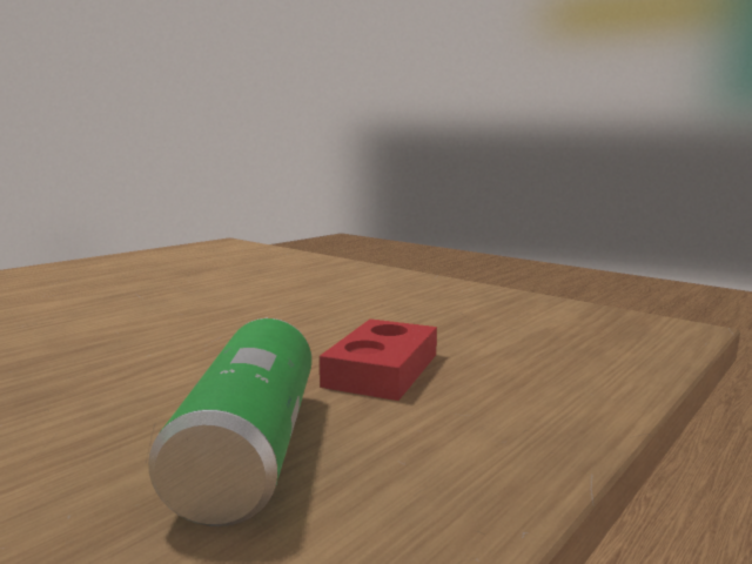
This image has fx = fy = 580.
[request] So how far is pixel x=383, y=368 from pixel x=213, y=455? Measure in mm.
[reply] 148
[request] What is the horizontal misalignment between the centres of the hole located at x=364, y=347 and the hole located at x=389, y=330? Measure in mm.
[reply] 41
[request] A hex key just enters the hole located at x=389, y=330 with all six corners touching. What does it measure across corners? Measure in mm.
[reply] 28
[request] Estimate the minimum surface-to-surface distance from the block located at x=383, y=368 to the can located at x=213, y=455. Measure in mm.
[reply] 14
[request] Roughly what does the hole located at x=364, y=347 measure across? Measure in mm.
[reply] 28
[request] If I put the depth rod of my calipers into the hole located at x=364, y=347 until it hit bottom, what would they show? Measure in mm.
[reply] 6
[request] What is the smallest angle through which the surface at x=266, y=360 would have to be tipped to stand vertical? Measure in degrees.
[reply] 65
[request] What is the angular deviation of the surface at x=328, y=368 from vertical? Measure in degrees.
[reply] 0
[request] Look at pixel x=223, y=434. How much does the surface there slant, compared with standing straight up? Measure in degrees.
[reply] 1
